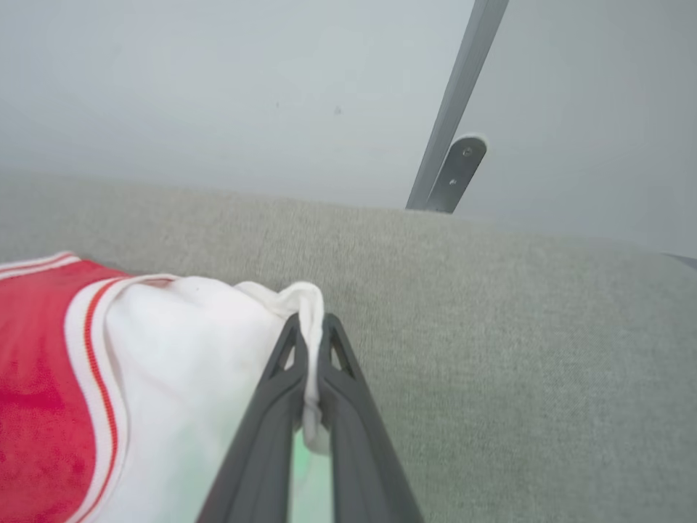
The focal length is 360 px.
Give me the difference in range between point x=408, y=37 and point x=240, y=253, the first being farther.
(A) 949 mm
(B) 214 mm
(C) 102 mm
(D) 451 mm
C
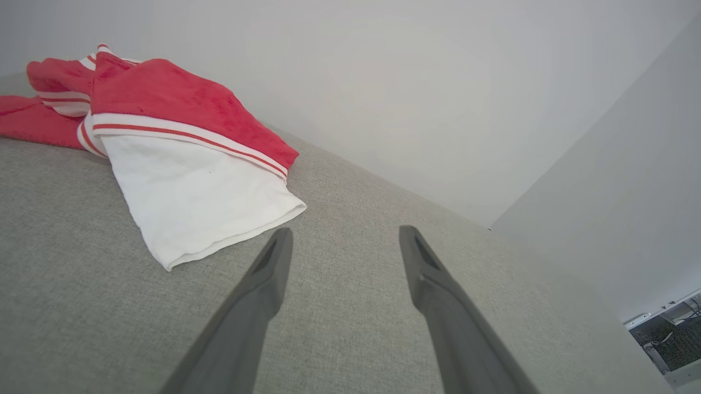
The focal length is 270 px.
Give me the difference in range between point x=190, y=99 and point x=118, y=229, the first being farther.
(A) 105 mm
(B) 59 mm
B
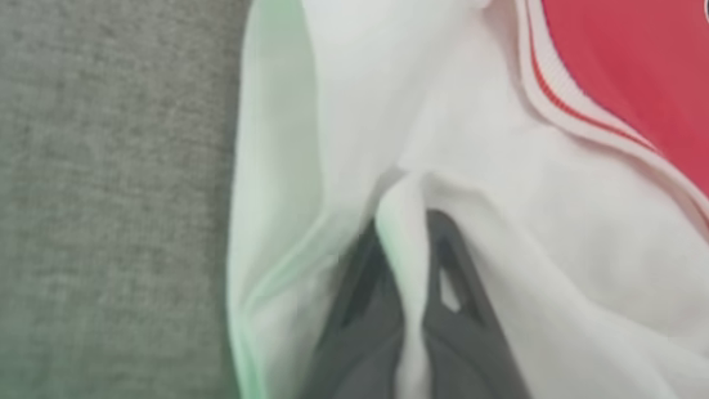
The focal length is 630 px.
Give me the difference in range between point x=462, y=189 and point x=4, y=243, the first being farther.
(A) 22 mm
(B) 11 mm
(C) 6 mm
A
